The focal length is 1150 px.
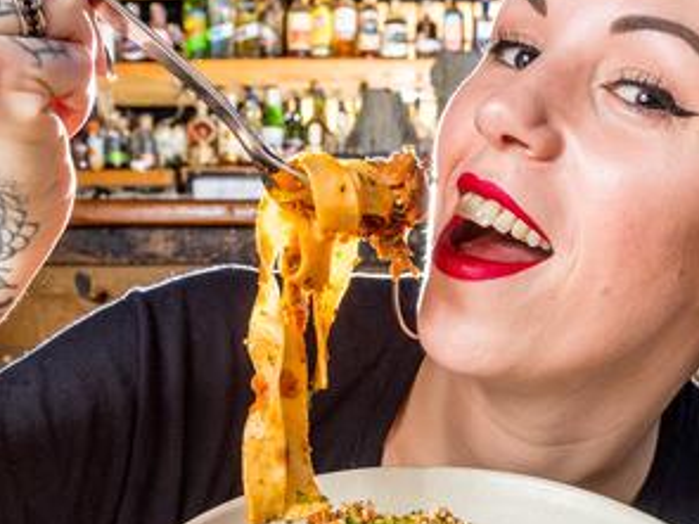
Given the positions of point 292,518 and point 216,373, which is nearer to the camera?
point 292,518

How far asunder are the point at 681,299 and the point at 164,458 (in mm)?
663

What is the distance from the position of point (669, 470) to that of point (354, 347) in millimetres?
476

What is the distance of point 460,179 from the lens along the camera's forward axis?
127 cm

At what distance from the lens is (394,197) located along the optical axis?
1.27 m

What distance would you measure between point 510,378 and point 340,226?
10.8 inches

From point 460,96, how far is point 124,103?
15.7ft

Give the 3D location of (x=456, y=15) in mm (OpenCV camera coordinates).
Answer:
(513, -1165, 5542)

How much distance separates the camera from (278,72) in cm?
544

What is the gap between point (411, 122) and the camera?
5.33 metres

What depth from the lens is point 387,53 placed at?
5453 mm

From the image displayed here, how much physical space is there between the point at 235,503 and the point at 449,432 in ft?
1.50

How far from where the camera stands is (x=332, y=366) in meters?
1.56

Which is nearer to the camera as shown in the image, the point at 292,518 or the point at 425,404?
the point at 292,518

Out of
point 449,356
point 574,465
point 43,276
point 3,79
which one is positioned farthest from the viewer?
point 43,276

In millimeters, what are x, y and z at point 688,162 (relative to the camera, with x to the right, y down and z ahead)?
(373, -110, 1249)

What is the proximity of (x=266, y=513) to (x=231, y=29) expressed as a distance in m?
4.72

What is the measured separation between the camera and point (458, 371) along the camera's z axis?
1.25 metres

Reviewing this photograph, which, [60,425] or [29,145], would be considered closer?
[29,145]

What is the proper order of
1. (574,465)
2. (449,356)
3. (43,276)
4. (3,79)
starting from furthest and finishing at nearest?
1. (43,276)
2. (574,465)
3. (449,356)
4. (3,79)

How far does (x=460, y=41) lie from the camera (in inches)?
219

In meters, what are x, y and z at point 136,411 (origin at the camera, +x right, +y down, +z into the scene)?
(-0.26, 0.18, 1.42)

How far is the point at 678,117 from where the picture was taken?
1.25m
